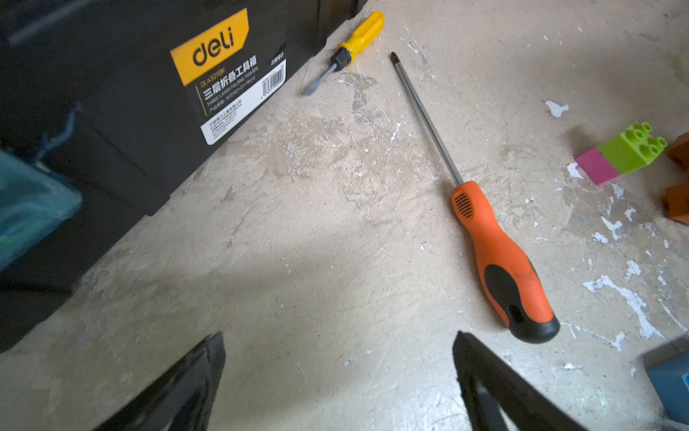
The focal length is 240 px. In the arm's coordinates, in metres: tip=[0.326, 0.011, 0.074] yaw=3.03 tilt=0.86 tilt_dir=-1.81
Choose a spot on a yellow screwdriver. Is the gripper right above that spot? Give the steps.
Yellow screwdriver: at (350, 48)
Where the gripper would land: (328, 335)
Error right in the picture: about 0.014 m
Error up in the picture: about 0.222 m
Picture right, in the arm's axes = (cos(yaw), sin(yaw)) = (cos(3.03), sin(3.03)) = (-0.994, 0.111)
Picture up, in the arm's axes = (-sin(yaw), cos(yaw)) = (-0.111, -0.994)
Move = error right * picture right + error up * picture up = 0.014 * (-0.994, 0.111) + 0.222 * (-0.111, -0.994) = (-0.039, -0.219) m
Target = tip + move = (0.326, 0.011) + (-0.039, -0.219) = (0.287, -0.208) m
Length of the move = sqrt((-0.039)^2 + (-0.219)^2) = 0.222 m
Lined up (within 0.02 m)? 0.222 >= 0.02, so no
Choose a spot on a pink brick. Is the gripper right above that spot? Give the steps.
Pink brick: at (592, 160)
Where the gripper would land: (328, 335)
Error right in the picture: about 0.252 m
Error up in the picture: about 0.140 m
Picture right, in the arm's axes = (cos(yaw), sin(yaw)) = (cos(3.03), sin(3.03)) = (-0.994, 0.111)
Picture up, in the arm's axes = (-sin(yaw), cos(yaw)) = (-0.111, -0.994)
Move = error right * picture right + error up * picture up = 0.252 * (-0.994, 0.111) + 0.140 * (-0.111, -0.994) = (-0.266, -0.111) m
Target = tip + move = (0.326, 0.011) + (-0.266, -0.111) = (0.060, -0.100) m
Length of the move = sqrt((-0.266)^2 + (-0.111)^2) = 0.288 m
Lined up (within 0.02 m)? 0.288 >= 0.02, so no
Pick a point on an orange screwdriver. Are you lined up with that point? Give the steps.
Orange screwdriver: at (508, 276)
Where the gripper would land: (328, 335)
Error right in the picture: about 0.116 m
Error up in the picture: about 0.033 m
Picture right, in the arm's axes = (cos(yaw), sin(yaw)) = (cos(3.03), sin(3.03)) = (-0.994, 0.111)
Picture up, in the arm's axes = (-sin(yaw), cos(yaw)) = (-0.111, -0.994)
Move = error right * picture right + error up * picture up = 0.116 * (-0.994, 0.111) + 0.033 * (-0.111, -0.994) = (-0.119, -0.020) m
Target = tip + move = (0.326, 0.011) + (-0.119, -0.020) = (0.207, -0.009) m
Length of the move = sqrt((-0.119)^2 + (-0.020)^2) = 0.121 m
Lined up (within 0.02 m)? 0.121 >= 0.02, so no
